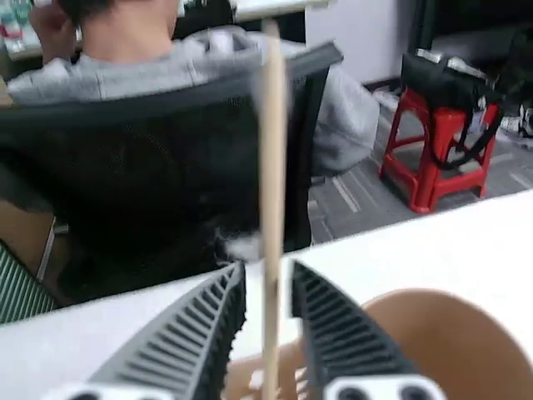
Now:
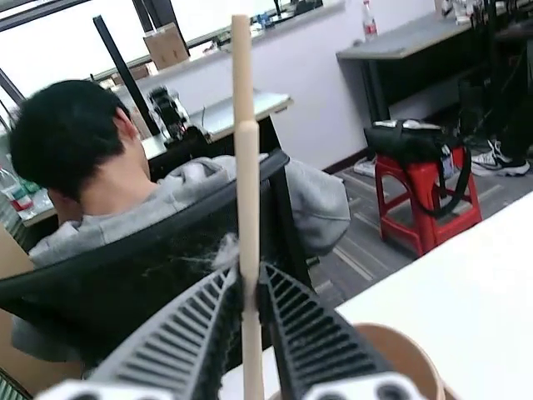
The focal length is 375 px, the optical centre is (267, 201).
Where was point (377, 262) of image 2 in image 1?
[368, 198]
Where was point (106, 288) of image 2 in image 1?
[95, 150]
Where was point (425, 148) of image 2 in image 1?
[461, 95]
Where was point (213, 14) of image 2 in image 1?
out of view
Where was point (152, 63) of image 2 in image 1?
out of view
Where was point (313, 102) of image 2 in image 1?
[355, 6]
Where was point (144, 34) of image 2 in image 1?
out of view
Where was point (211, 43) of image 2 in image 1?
out of view
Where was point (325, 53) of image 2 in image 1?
out of view
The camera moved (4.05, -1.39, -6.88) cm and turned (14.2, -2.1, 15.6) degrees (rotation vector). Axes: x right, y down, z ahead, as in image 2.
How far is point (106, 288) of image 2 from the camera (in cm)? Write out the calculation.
Match in image 1: (95, 150)
Lens distortion: small
Without the rotation = (95, 150) rotated by (-14.2, 2.1, -15.6) degrees = (115, 289)
Shift in x = 115 - 106 = 9 px, too small to triangulate
Estimated depth ~ 55.3 cm
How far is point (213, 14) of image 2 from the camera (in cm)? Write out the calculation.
Match in image 1: out of view, so can't triangulate
Estimated depth ~ 202.1 cm
